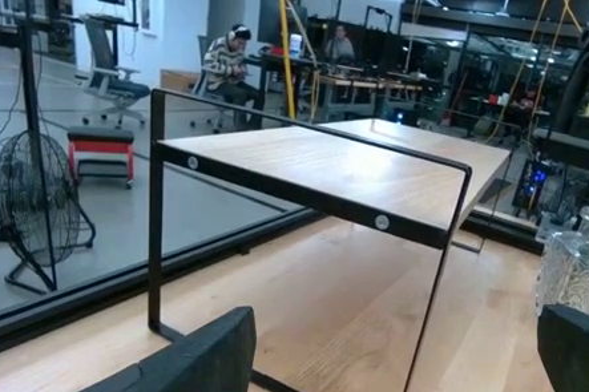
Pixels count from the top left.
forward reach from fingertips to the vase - 272 millimeters
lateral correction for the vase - 208 millimeters right
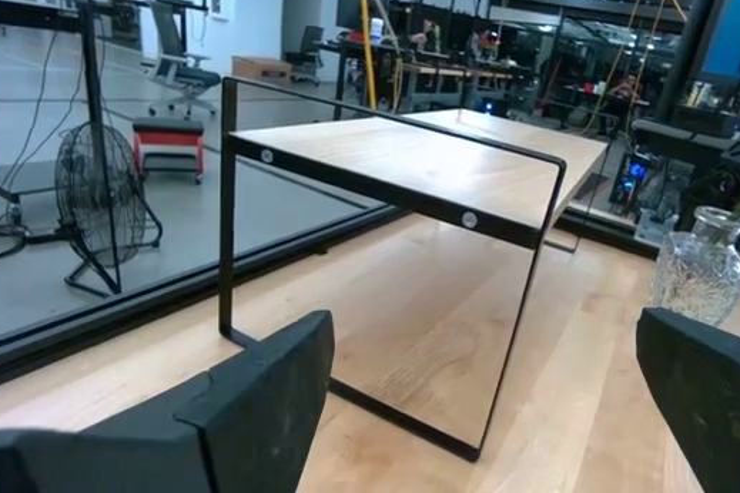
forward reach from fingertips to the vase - 250 millimeters
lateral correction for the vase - 206 millimeters right
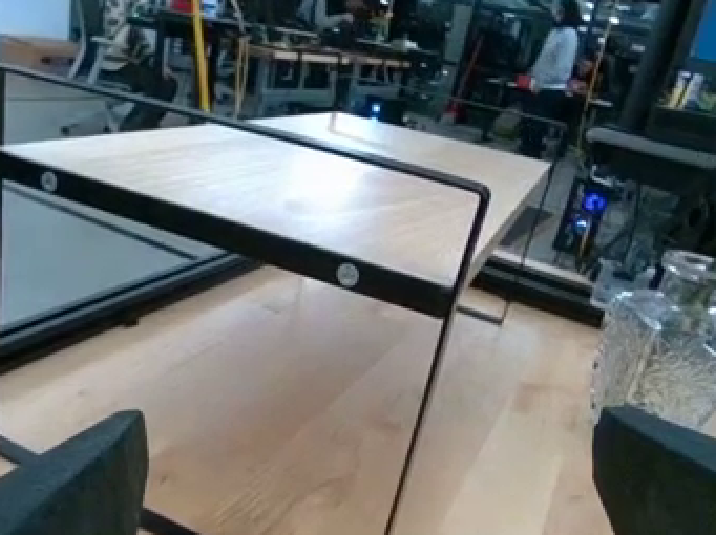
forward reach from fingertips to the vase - 265 millimeters
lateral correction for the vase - 204 millimeters right
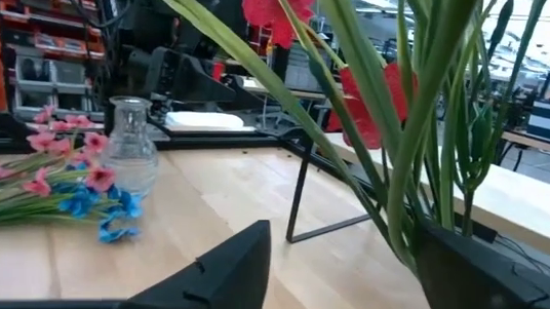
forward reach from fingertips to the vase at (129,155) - 327 millimeters
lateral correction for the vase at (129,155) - 248 millimeters left
